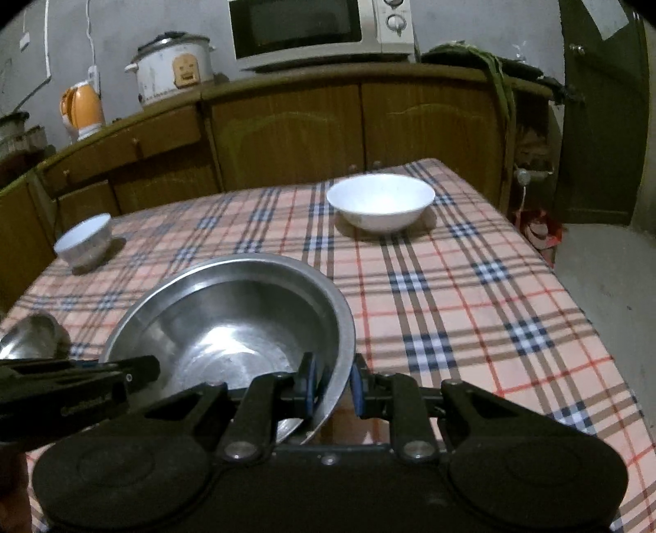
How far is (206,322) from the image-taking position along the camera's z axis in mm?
207

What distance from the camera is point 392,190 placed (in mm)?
448

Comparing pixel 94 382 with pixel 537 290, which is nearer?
pixel 94 382

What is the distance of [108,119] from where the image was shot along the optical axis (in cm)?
100.2

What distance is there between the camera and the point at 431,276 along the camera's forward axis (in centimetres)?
32.2

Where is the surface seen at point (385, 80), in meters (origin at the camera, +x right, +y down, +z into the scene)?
(0.128, -0.470, 0.567)

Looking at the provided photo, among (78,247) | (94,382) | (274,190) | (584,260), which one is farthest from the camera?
(584,260)

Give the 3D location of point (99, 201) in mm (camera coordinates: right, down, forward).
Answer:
(-745, -281, 757)

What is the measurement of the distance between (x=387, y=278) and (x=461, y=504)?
296 mm

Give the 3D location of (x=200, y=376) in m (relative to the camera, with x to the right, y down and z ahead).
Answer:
(-0.086, 0.059, 0.187)

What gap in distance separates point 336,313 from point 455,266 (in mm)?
224

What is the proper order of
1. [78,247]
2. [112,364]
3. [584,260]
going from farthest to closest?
1. [584,260]
2. [78,247]
3. [112,364]

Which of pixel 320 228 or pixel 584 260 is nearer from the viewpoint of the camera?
pixel 320 228

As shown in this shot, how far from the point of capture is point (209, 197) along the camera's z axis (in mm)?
595

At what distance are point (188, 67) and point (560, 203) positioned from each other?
1713 mm

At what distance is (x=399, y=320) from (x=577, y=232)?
156.8cm

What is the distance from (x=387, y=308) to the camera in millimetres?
290

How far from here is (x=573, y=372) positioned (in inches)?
7.42

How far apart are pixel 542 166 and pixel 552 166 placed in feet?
0.139

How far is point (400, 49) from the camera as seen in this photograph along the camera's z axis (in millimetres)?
568

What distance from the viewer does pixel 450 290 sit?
29.9cm

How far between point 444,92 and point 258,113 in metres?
0.445
